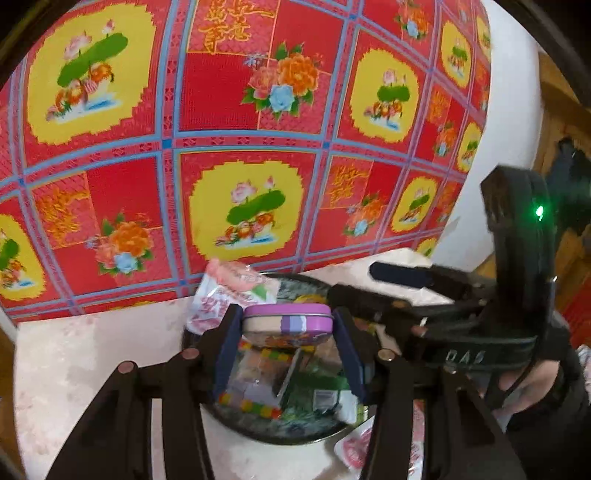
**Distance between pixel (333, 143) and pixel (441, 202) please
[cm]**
33.3

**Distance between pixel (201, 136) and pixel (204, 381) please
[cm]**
16.5

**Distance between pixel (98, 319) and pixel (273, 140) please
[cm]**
25.1

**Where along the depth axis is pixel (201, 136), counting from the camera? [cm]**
15.2

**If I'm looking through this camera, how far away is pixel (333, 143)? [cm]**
20.8

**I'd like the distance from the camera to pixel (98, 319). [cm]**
16.8

